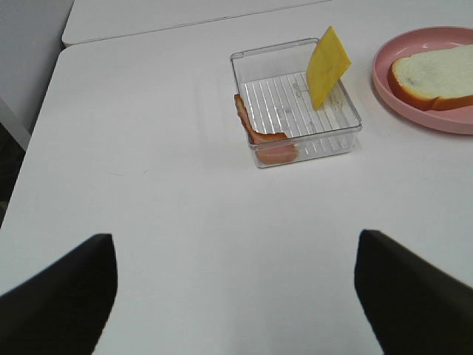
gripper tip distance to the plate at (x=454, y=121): 0.405 meters
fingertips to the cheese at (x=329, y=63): right 0.131 meters, up 0.021 meters, forward 0.400 meters
